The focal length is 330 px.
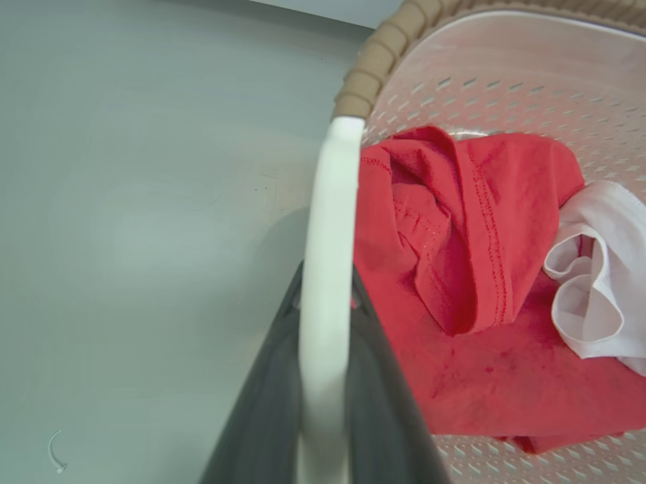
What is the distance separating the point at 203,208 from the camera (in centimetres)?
22.1

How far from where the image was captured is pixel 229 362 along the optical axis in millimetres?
220

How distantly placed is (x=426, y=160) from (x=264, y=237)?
117mm

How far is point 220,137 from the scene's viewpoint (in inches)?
8.80

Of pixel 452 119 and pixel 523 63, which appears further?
pixel 452 119

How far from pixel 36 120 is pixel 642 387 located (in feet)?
1.316

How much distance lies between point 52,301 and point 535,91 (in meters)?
0.295

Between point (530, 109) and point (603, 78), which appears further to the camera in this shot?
point (530, 109)

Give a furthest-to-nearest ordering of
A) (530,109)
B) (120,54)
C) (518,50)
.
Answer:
(120,54), (530,109), (518,50)

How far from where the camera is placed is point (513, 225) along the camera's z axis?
182 mm

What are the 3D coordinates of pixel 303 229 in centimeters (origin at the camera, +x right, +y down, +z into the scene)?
(-1.4, -0.9, 23.3)

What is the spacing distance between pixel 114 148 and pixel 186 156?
0.045 m

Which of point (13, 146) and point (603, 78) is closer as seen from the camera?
point (603, 78)

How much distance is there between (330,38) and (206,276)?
19.2cm

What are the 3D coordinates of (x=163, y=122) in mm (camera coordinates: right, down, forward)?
(-105, -79, 216)

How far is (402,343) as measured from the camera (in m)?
0.174

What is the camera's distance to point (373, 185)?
151mm

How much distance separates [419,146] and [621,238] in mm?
124

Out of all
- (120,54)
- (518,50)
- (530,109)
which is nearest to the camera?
(518,50)

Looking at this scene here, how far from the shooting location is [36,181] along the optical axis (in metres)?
0.199

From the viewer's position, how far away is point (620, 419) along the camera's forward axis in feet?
0.556

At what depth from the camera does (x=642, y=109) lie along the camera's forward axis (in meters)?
0.158

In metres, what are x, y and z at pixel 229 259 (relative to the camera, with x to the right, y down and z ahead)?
(-0.064, 0.012, 0.223)
